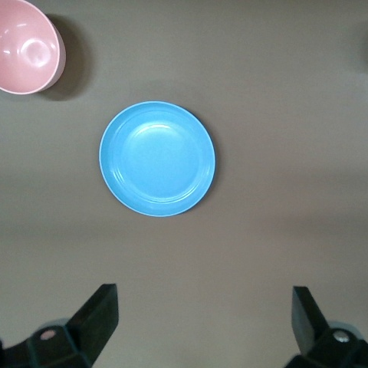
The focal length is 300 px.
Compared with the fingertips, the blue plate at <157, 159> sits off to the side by 10.7 centimetres left.
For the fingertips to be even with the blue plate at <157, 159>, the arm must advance 36.4 centimetres.
